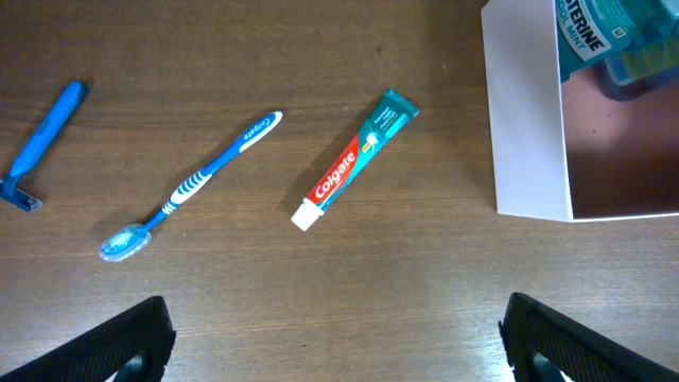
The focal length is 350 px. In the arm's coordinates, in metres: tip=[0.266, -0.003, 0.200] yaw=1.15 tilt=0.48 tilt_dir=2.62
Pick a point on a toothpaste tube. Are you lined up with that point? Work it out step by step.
Toothpaste tube: pixel (395, 111)
Spot straight below the gripper: (325, 235)
Offset right in the picture: about 0.059 m
Offset up in the picture: about 0.110 m
Picture right, in the arm's axes = (cos(yaw), sin(yaw)) = (cos(1.15), sin(1.15)) = (0.408, 0.913)
Picture up, in the arm's axes = (-sin(yaw), cos(yaw)) = (-0.913, 0.408)
Move = offset right * picture right + offset up * picture up = 0.059 * (0.408, 0.913) + 0.110 * (-0.913, 0.408) = (-0.076, 0.099) m
Goal = tip + move = (0.266, -0.003) + (-0.076, 0.099) = (0.190, 0.096) m
Distance to move = sqrt((-0.076)^2 + 0.099^2) = 0.125 m
Lined up (within 0.02 m)? 0.125 >= 0.02, so no
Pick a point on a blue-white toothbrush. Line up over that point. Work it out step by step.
Blue-white toothbrush: pixel (131, 239)
Spot straight below the gripper: (325, 235)
Offset right in the picture: about -0.160 m
Offset up in the picture: about -0.002 m
Picture right, in the arm's axes = (cos(yaw), sin(yaw)) = (cos(1.15), sin(1.15)) = (0.408, 0.913)
Picture up, in the arm's axes = (-sin(yaw), cos(yaw)) = (-0.913, 0.408)
Move = offset right * picture right + offset up * picture up = -0.160 * (0.408, 0.913) + (-0.002) * (-0.913, 0.408) = (-0.063, -0.147) m
Goal = tip + move = (0.266, -0.003) + (-0.063, -0.147) = (0.203, -0.150) m
Distance to move = sqrt((-0.063)^2 + (-0.147)^2) = 0.160 m
Lined up before the move (within 0.02 m)? 0.160 >= 0.02, so no
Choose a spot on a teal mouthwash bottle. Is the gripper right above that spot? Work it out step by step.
Teal mouthwash bottle: pixel (607, 27)
Spot straight below the gripper: (325, 235)
Offset right in the picture: about 0.173 m
Offset up in the picture: about 0.141 m
Picture right, in the arm's axes = (cos(yaw), sin(yaw)) = (cos(1.15), sin(1.15)) = (0.408, 0.913)
Picture up, in the arm's axes = (-sin(yaw), cos(yaw)) = (-0.913, 0.408)
Move = offset right * picture right + offset up * picture up = 0.173 * (0.408, 0.913) + 0.141 * (-0.913, 0.408) = (-0.058, 0.215) m
Goal = tip + move = (0.266, -0.003) + (-0.058, 0.215) = (0.208, 0.212) m
Distance to move = sqrt((-0.058)^2 + 0.215^2) = 0.223 m
Lined up (within 0.02 m)? 0.223 >= 0.02, so no
